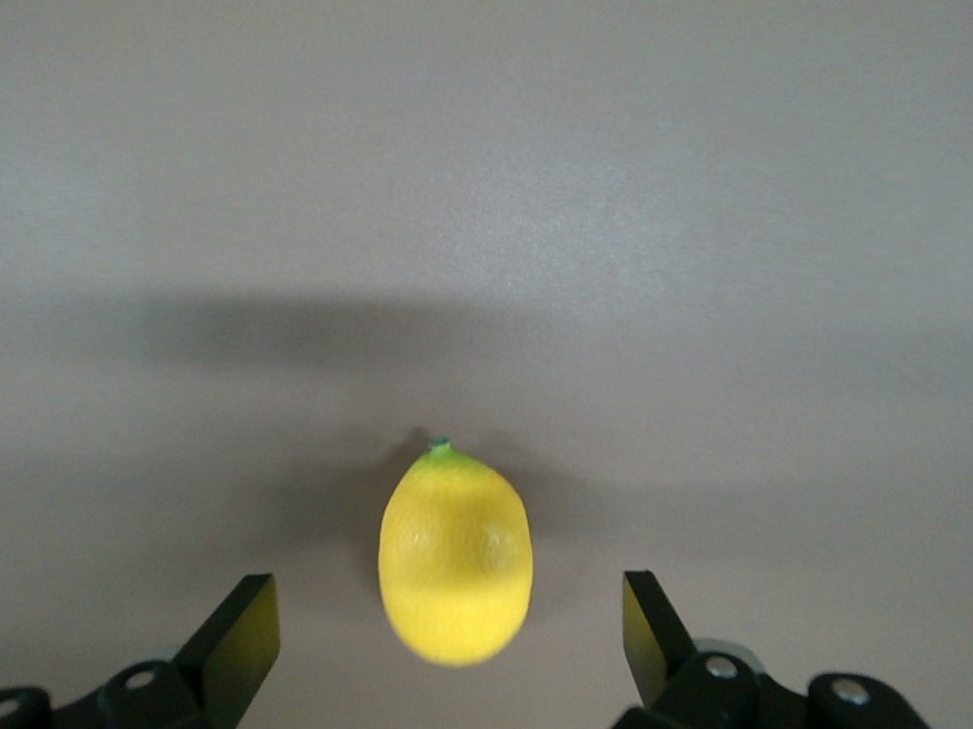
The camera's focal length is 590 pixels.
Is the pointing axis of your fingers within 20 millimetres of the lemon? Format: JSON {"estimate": true}
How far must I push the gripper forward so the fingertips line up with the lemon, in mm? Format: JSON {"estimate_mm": 38}
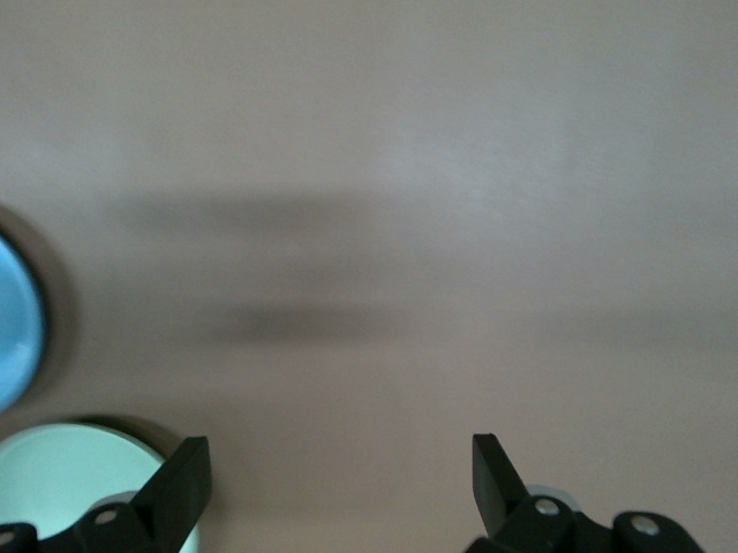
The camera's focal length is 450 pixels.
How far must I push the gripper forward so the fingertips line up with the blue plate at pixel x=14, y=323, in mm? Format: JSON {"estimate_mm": 214}
